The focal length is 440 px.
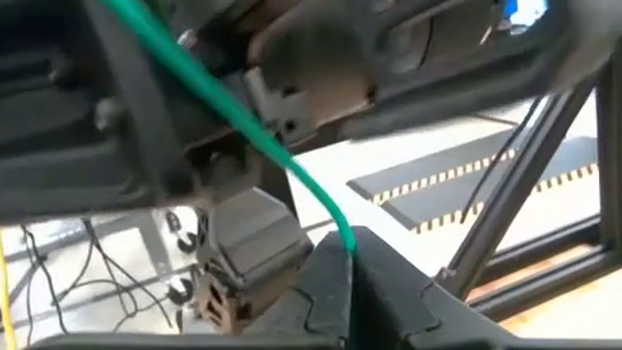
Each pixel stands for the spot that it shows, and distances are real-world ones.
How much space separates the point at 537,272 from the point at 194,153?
0.436 m

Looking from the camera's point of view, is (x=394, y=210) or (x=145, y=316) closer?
(x=145, y=316)

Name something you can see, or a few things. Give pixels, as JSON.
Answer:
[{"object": "teal wire", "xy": [338, 215]}]

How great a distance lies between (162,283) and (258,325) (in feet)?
7.403

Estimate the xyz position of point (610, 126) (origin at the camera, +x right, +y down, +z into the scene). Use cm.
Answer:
(27.0, -4.4, 39.2)

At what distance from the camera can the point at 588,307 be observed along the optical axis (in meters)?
0.394

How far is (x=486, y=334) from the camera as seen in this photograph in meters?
0.056

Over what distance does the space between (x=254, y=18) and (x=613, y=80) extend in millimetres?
410

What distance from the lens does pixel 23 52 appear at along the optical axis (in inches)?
2.93

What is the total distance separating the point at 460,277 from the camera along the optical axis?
380 millimetres

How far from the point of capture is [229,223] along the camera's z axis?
319 millimetres

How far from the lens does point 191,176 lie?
0.074 meters

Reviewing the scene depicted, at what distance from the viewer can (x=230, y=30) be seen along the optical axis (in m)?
0.074

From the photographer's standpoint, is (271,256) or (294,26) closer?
(294,26)

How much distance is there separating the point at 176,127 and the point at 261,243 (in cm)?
25.7

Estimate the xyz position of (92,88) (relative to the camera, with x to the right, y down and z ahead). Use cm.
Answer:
(-3.9, -1.5, 7.7)

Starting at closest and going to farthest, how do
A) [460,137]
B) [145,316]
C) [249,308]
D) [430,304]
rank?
1. [430,304]
2. [249,308]
3. [145,316]
4. [460,137]

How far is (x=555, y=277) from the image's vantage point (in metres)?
0.415
